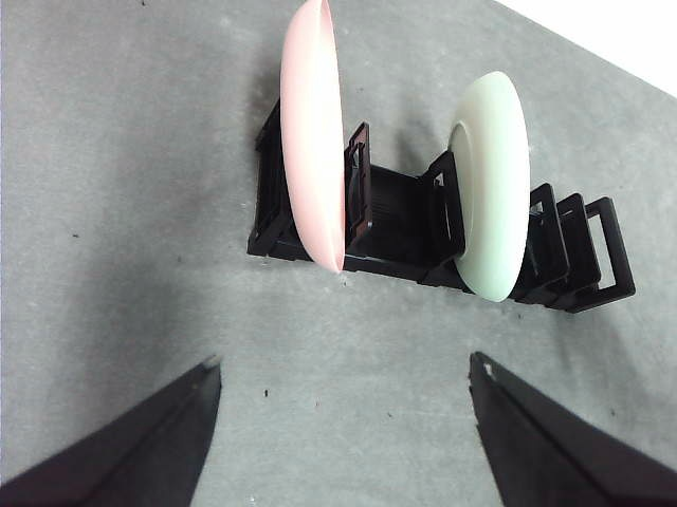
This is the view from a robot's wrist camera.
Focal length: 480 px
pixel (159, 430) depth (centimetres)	9
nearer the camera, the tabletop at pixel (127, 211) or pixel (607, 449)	pixel (607, 449)
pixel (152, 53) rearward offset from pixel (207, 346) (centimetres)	7
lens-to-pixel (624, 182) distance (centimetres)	73
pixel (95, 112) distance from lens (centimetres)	39
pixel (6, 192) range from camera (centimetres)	34
